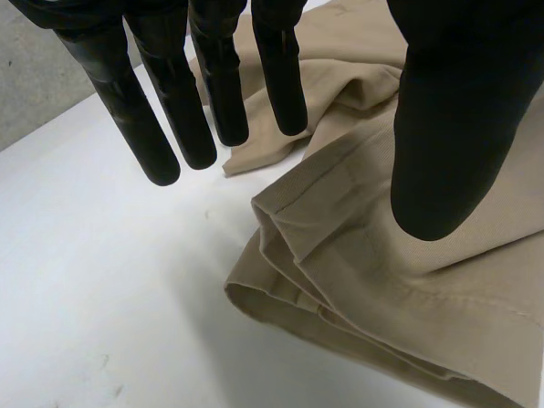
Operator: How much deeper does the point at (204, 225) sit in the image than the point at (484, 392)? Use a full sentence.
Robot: With the point at (484, 392) set to zero depth, the point at (204, 225) sits at 12.2cm.
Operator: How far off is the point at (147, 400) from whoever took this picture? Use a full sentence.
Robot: The image puts the point at (147, 400) at a depth of 17.4cm.
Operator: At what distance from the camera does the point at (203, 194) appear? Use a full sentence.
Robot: By my estimate, the point at (203, 194) is 28.4cm from the camera.
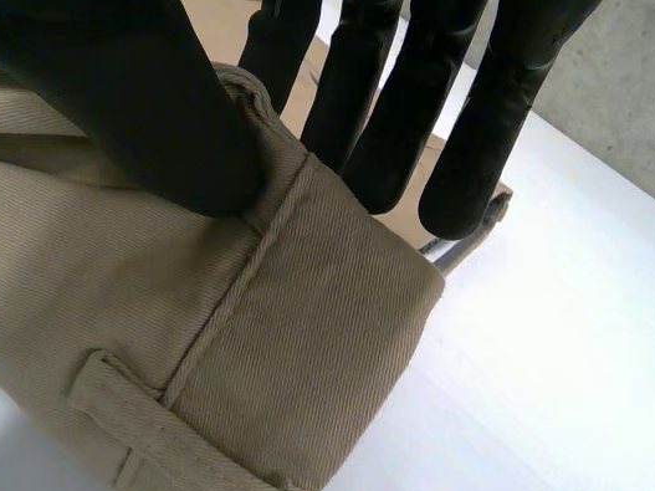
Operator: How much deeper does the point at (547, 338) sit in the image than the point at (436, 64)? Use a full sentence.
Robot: With the point at (436, 64) set to zero depth, the point at (547, 338) sits at 16.8cm.
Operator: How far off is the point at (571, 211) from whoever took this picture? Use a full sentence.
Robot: The image puts the point at (571, 211) at a depth of 45.3cm.
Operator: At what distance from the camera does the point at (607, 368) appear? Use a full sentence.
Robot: By my estimate, the point at (607, 368) is 30.0cm from the camera.
